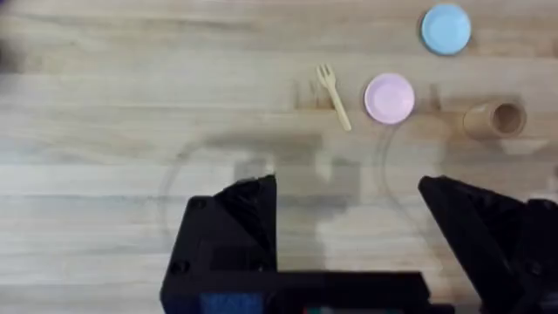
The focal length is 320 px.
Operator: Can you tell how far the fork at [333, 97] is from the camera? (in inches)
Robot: 19.7 in
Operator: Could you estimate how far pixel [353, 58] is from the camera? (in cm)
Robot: 50.5 cm
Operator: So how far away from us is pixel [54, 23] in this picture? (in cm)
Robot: 47.9 cm
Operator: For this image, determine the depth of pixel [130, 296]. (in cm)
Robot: 48.9 cm
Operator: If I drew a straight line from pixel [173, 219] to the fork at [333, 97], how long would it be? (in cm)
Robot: 31.4 cm
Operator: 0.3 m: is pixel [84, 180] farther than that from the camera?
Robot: Yes
